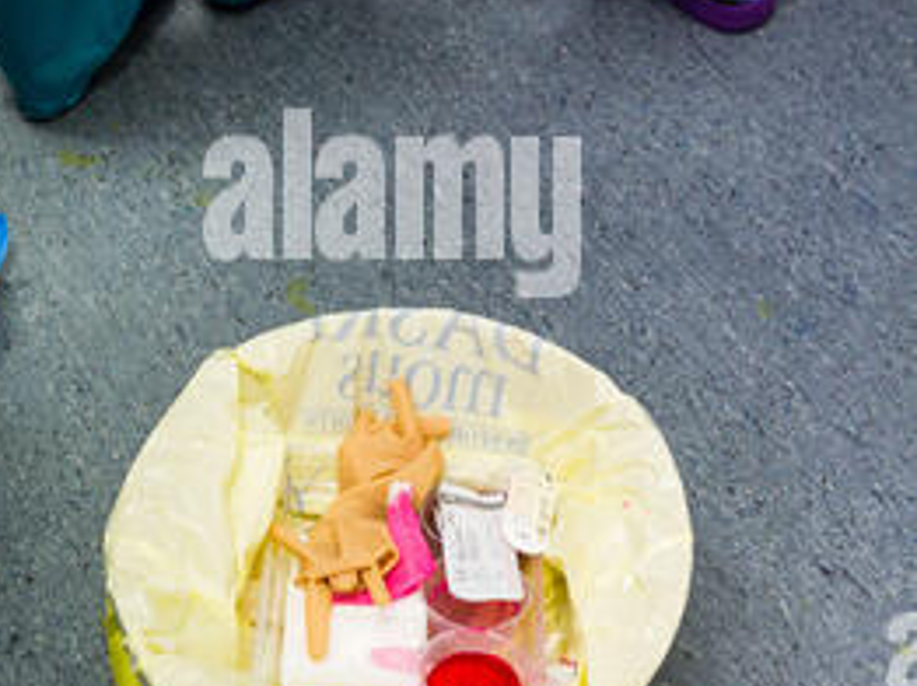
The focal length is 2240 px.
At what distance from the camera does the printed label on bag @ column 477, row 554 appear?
1.8 m

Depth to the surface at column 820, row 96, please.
2.2 m

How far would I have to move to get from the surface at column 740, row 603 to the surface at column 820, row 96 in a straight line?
0.6 m

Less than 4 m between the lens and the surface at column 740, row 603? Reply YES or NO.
YES

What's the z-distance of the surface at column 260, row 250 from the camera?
2.1 m

